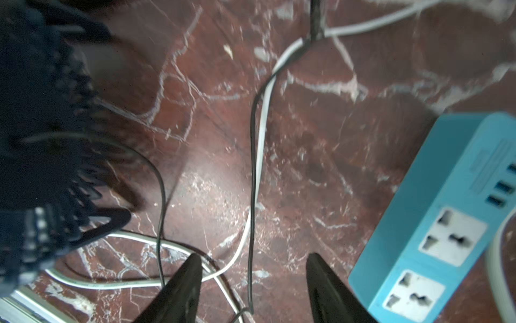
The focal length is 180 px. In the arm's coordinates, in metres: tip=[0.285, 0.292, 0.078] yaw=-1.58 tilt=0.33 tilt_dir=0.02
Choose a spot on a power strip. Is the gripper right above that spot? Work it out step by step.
Power strip: pixel (452, 203)
Going straight down, the gripper lands at: (255, 211)
Offset right in the picture ~ 0.133 m
Offset up in the picture ~ 0.020 m
Picture right, in the arm's axes = (cos(yaw), sin(yaw)) = (cos(-1.58), sin(-1.58)) = (-0.009, -1.000)
Picture up, in the arm's axes = (-sin(yaw), cos(yaw)) = (1.000, -0.009)
Move = offset right * picture right + offset up * picture up = 0.133 * (-0.009, -1.000) + 0.020 * (1.000, -0.009) = (0.019, -0.133) m
New position = tip + move = (0.285, 0.292) + (0.019, -0.133) = (0.304, 0.159) m
Distance to move = sqrt(0.019**2 + (-0.133)**2) = 0.134 m
Lined up (within 0.02 m)? 0.134 >= 0.02, so no
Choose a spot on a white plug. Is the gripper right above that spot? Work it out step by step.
White plug: pixel (416, 292)
Going straight down, the gripper lands at: (255, 211)
Offset right in the picture ~ 0.120 m
Offset up in the picture ~ -0.046 m
Picture right, in the arm's axes = (cos(yaw), sin(yaw)) = (cos(-1.58), sin(-1.58)) = (-0.009, -1.000)
Picture up, in the arm's axes = (-sin(yaw), cos(yaw)) = (1.000, -0.009)
Move = offset right * picture right + offset up * picture up = 0.120 * (-0.009, -1.000) + (-0.046) * (1.000, -0.009) = (-0.047, -0.120) m
New position = tip + move = (0.285, 0.292) + (-0.047, -0.120) = (0.238, 0.172) m
Distance to move = sqrt((-0.047)**2 + (-0.120)**2) = 0.129 m
Lined up (within 0.02 m)? 0.129 >= 0.02, so no
